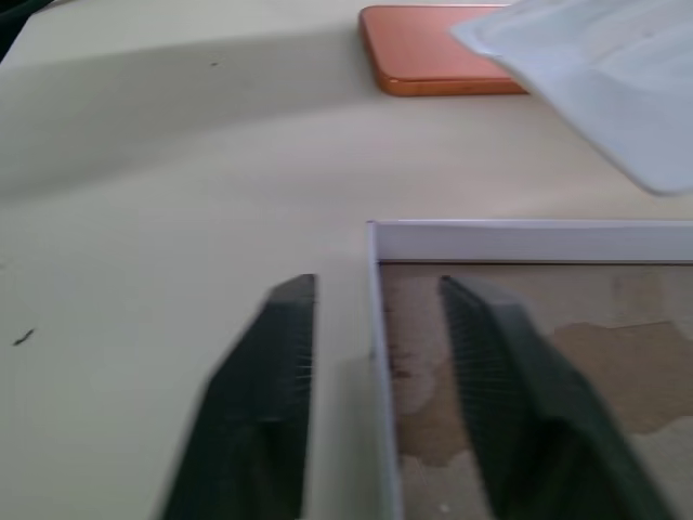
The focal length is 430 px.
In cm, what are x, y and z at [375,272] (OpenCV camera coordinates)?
(1.0, 0.4, 12.6)

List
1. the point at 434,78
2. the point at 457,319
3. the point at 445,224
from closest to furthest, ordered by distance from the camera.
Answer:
the point at 457,319, the point at 445,224, the point at 434,78

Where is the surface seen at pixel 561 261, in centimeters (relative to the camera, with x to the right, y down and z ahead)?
(7.2, 0.1, 13.9)

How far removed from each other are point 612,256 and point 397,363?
0.272 ft

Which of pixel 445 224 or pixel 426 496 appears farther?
pixel 445 224

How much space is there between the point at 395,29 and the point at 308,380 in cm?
22.1

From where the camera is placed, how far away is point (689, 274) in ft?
0.458

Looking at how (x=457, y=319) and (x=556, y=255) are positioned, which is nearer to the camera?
(x=457, y=319)

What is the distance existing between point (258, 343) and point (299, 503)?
2.8 centimetres

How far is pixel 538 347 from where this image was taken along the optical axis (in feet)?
0.215

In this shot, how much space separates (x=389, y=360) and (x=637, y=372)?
2.76 inches

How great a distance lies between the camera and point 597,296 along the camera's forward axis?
0.438 feet

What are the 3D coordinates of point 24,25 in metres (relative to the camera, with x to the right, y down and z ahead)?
(-0.187, -0.138, 0.250)

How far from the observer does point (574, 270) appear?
0.139 m

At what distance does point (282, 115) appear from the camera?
7.74 inches

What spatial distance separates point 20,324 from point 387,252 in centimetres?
11.4

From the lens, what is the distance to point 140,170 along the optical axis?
172 mm

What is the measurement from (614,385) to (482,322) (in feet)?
0.235

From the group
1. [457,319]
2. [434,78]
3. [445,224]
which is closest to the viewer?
[457,319]

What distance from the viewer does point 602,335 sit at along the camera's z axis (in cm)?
12.5

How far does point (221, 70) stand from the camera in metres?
0.223

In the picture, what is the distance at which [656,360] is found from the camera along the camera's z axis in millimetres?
120

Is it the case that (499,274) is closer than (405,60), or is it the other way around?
(499,274)
